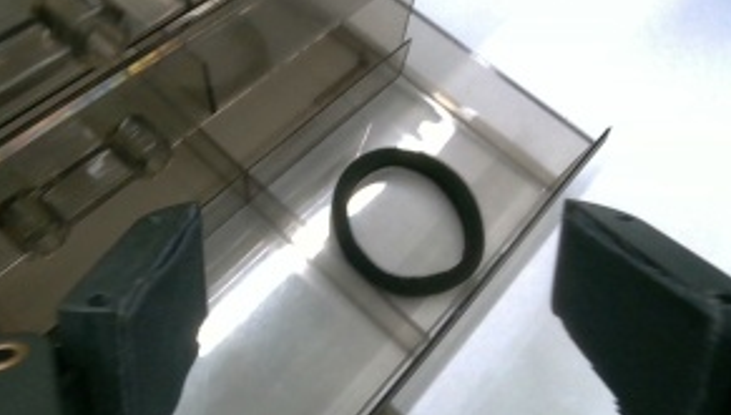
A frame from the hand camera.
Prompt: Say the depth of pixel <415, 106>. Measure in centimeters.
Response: 19.2 cm.

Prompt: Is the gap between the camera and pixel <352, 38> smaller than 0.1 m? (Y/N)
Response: N.

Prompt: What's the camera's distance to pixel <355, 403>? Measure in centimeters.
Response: 14.2 cm.

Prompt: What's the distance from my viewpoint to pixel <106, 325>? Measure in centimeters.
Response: 5.9 cm.

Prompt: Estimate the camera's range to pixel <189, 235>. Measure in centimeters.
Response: 8.1 cm.

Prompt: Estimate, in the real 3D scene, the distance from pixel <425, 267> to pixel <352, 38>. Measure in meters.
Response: 0.084 m.

